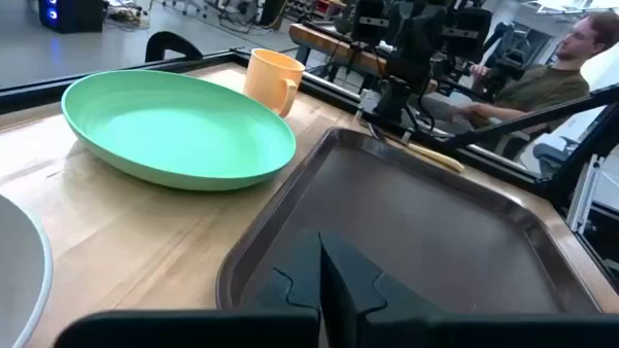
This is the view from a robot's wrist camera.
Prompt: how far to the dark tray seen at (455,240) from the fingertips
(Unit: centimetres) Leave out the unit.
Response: 37.4

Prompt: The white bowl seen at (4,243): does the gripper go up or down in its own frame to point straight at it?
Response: down

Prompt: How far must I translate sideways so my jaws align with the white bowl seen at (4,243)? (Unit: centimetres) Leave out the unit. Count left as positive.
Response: 16.6

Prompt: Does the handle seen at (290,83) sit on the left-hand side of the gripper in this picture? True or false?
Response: True

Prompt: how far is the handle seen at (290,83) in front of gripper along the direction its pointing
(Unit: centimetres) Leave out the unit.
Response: 42.4

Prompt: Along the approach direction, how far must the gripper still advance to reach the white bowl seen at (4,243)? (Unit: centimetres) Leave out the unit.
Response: 6.0

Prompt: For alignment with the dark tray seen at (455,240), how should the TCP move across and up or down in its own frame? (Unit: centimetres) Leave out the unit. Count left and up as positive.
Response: [-19.8, -15.2]

